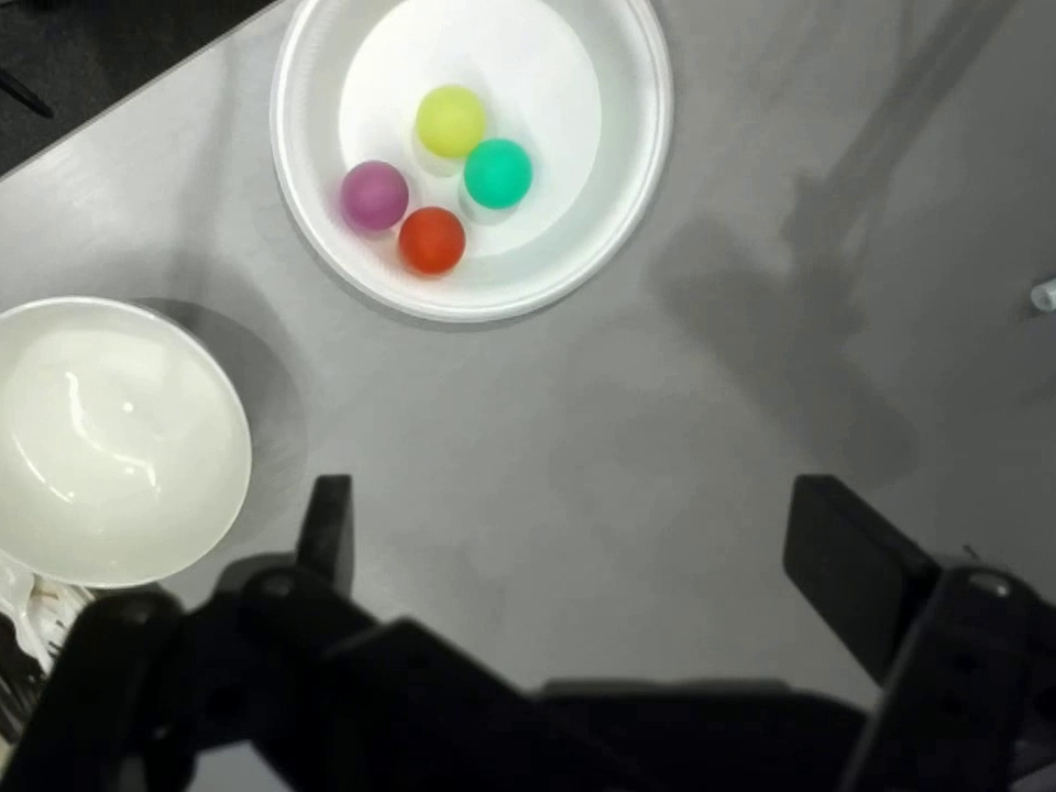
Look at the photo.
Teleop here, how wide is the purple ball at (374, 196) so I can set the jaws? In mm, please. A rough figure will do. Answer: about 40mm
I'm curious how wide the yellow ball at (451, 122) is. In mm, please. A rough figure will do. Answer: about 39mm
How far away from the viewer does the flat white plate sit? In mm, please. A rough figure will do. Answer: about 465mm
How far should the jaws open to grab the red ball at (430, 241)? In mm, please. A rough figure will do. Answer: about 39mm
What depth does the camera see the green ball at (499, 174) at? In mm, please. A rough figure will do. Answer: about 448mm
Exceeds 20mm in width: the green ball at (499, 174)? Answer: yes
